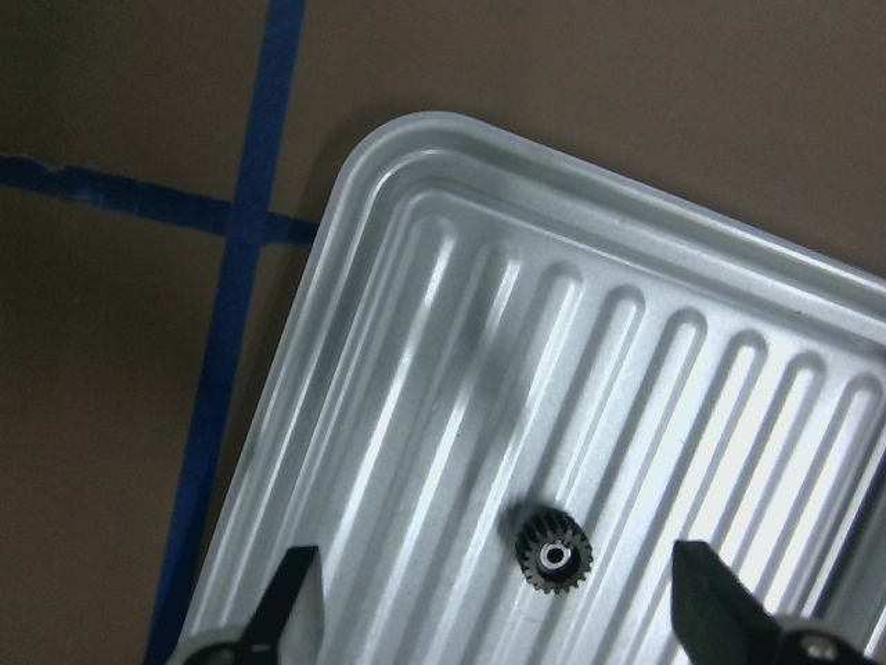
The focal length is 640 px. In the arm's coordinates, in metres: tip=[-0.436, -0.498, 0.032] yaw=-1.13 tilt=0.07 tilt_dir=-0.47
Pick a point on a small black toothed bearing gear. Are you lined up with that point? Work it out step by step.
Small black toothed bearing gear: pixel (555, 554)
Spot straight below the gripper: (477, 512)
Offset right in the picture ≈ 0.023 m
Offset up in the picture ≈ -0.012 m
Picture right, in the arm's axes = (cos(yaw), sin(yaw)) = (cos(-1.13), sin(-1.13)) = (0.427, -0.904)
Picture up, in the arm's axes = (-sin(yaw), cos(yaw)) = (0.904, 0.427)
Move = offset right · picture right + offset up · picture up = 0.023 · (0.427, -0.904) + (-0.012) · (0.904, 0.427) = (-0.001, -0.026) m
Goal = tip + move = (-0.436, -0.498) + (-0.001, -0.026) = (-0.437, -0.524) m
Distance to move = √((-0.001)² + (-0.026)²) = 0.026 m
Lined up (within 0.02 m)? 0.026 ≥ 0.02, so no
